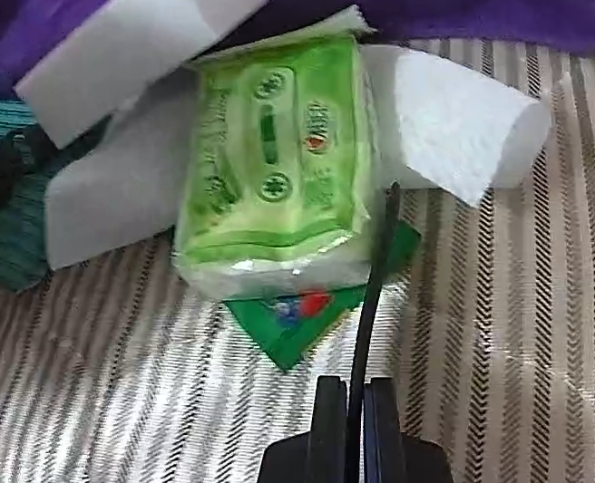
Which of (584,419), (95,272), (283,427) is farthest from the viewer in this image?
(95,272)

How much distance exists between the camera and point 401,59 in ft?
0.534

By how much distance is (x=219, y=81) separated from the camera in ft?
0.552

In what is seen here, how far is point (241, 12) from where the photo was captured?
0.529ft

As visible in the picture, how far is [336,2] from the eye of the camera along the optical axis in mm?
192

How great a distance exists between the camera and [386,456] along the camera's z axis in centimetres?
8.9

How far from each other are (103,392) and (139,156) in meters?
0.079

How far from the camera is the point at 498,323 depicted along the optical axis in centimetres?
13.8

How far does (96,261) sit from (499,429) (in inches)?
5.91

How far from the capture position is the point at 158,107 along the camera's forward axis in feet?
0.608

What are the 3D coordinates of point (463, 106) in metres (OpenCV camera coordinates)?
(0.044, -0.037, 0.142)

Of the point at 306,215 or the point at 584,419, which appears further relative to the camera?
the point at 306,215

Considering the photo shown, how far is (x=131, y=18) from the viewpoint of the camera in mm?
154

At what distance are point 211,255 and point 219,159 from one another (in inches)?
1.09

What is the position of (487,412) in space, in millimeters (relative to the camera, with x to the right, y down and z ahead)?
(46, 43, 127)

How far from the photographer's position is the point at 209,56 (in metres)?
0.171

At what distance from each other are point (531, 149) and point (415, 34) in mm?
85

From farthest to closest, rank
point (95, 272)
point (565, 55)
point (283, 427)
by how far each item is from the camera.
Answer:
point (95, 272) > point (565, 55) > point (283, 427)

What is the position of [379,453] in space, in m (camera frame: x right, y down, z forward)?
(0.014, 0.036, 0.090)

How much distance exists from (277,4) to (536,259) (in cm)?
13.0

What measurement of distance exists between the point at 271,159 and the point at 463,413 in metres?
0.084

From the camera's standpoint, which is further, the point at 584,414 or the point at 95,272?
the point at 95,272
